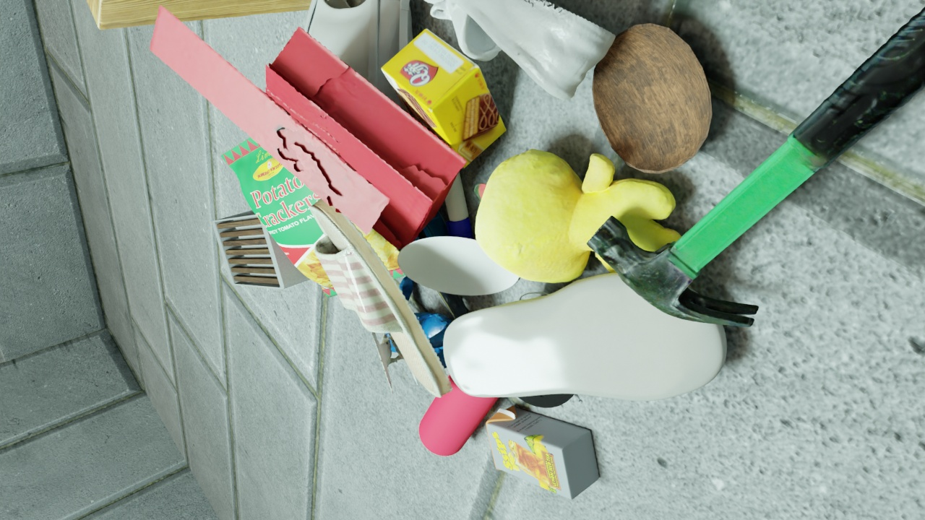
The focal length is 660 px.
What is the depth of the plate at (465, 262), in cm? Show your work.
Edge pixels: (398, 261), (518, 277)
True size across the view: about 13.3 cm
Size in pixels = sqrt((518 - 398)^2 + (277 - 261)^2) = 121 px
Distance from the camera = focal length * true size / size in pixels = 660 * 13.3 / 121 = 72.5 cm
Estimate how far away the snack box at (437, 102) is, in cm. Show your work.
Edge pixels: (406, 45), (492, 142)
True size across the view: about 12.9 cm
Size in pixels = sqrt((492 - 406)^2 + (142 - 45)^2) = 130 px
Distance from the camera = focal length * true size / size in pixels = 660 * 12.9 / 130 = 65.5 cm
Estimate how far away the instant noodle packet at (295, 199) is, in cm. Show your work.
Edge pixels: (234, 146), (400, 279)
True size across the view: about 28.4 cm
Size in pixels = sqrt((400 - 234)^2 + (279 - 146)^2) = 213 px
Distance from the camera = focal length * true size / size in pixels = 660 * 28.4 / 213 = 88.0 cm
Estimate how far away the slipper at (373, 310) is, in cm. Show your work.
Edge pixels: (310, 207), (440, 396)
True size across the view: about 25.3 cm
Size in pixels = sqrt((440 - 310)^2 + (396 - 207)^2) = 229 px
Distance from the camera = focal length * true size / size in pixels = 660 * 25.3 / 229 = 72.9 cm
